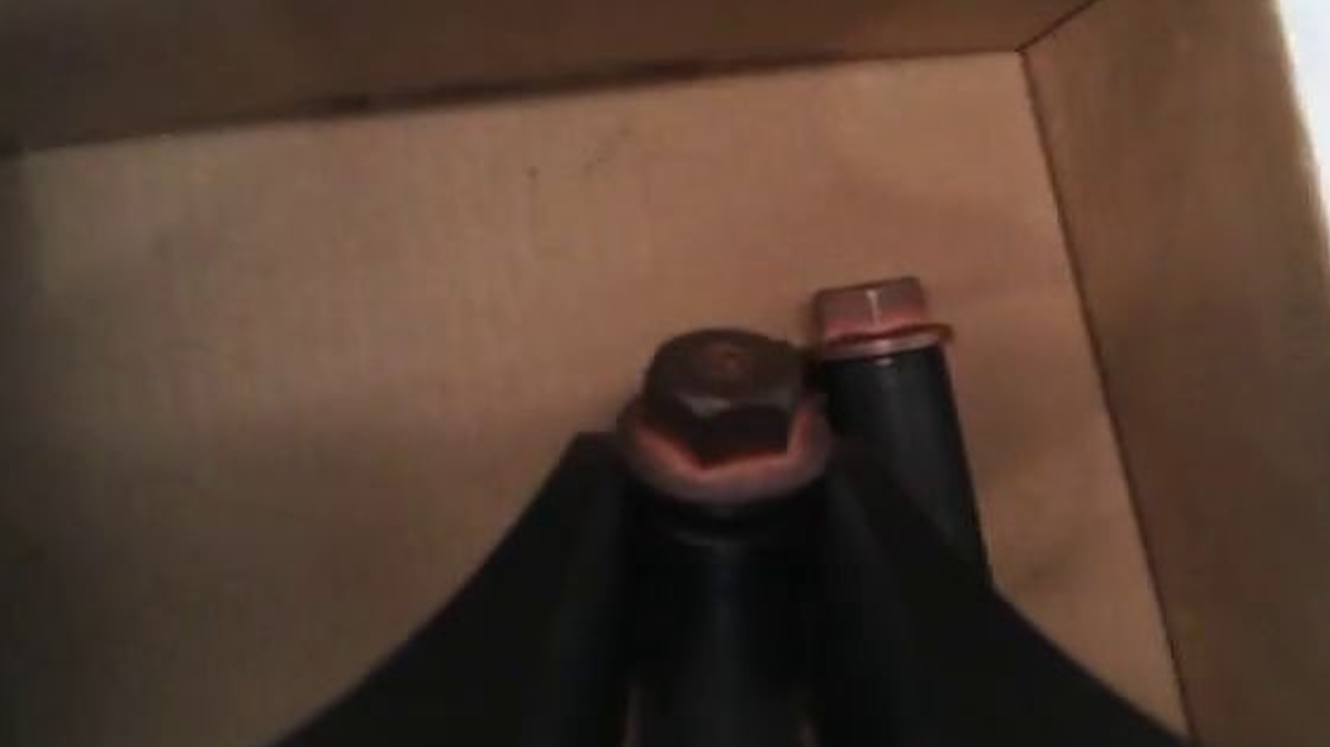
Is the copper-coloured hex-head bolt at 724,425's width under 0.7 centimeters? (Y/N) N
